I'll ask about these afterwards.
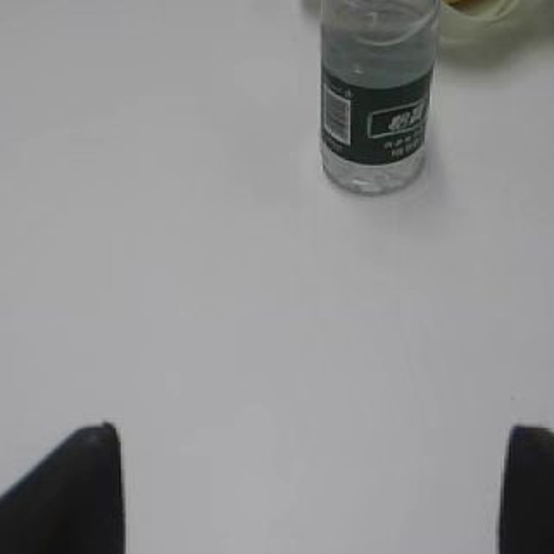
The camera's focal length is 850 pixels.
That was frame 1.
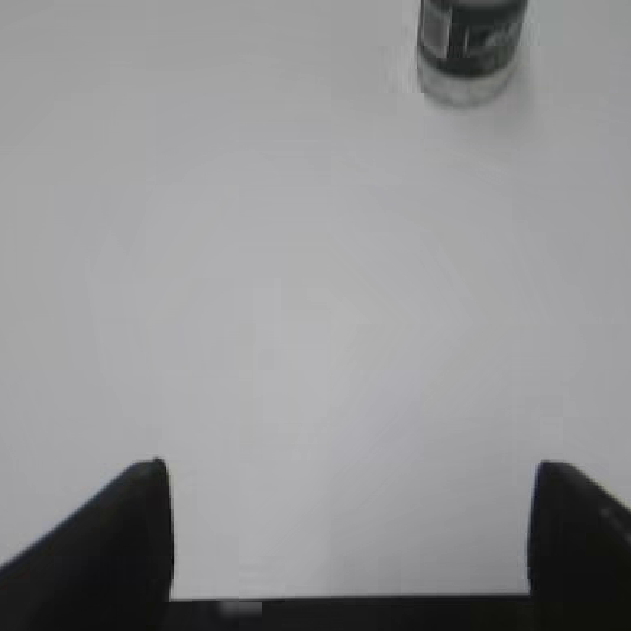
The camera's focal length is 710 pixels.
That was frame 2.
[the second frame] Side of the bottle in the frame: right.
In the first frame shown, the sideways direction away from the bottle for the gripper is left.
